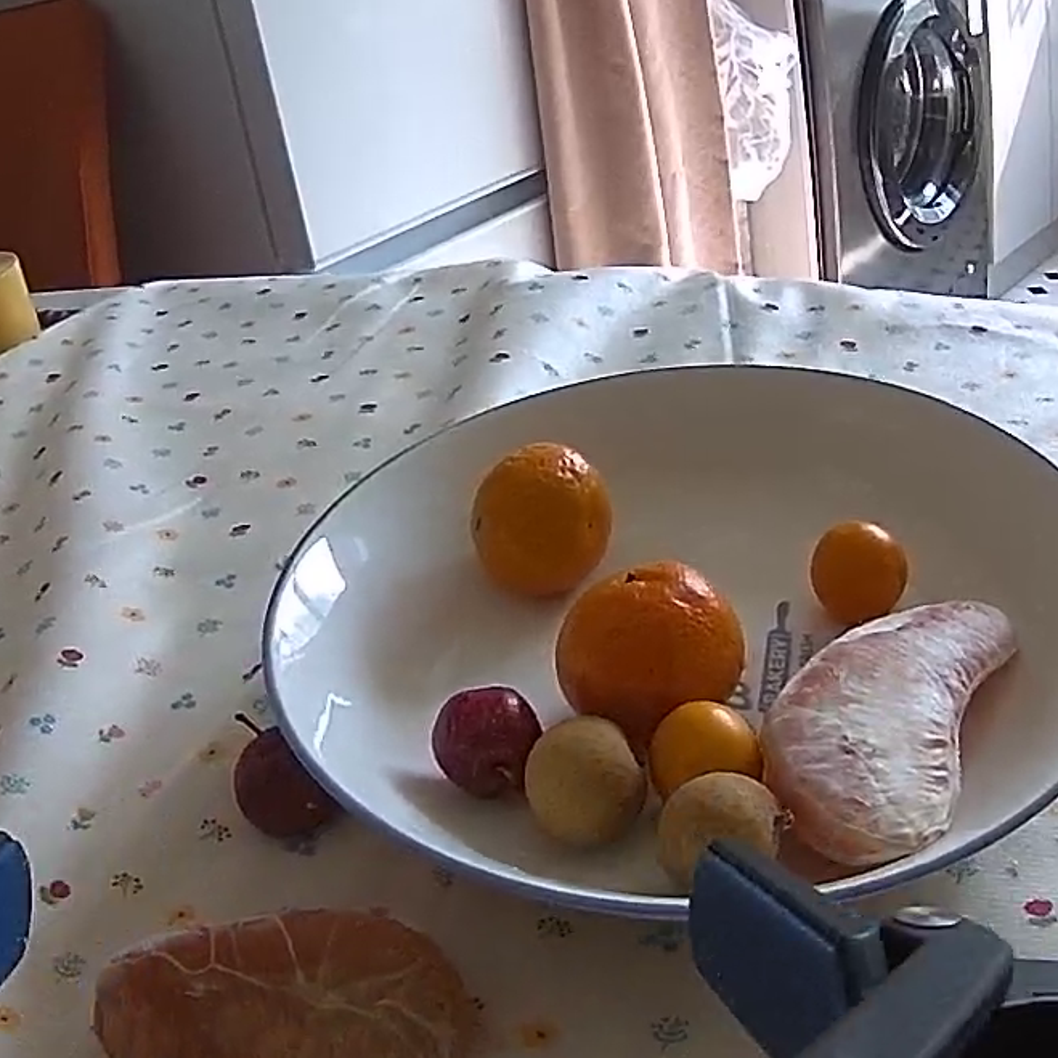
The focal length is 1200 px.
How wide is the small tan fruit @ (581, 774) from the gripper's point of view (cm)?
about 2.4 cm
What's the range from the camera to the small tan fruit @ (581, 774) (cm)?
about 24.1 cm
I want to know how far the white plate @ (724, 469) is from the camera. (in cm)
about 33.7 cm
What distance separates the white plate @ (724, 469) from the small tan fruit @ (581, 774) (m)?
about 0.134 m
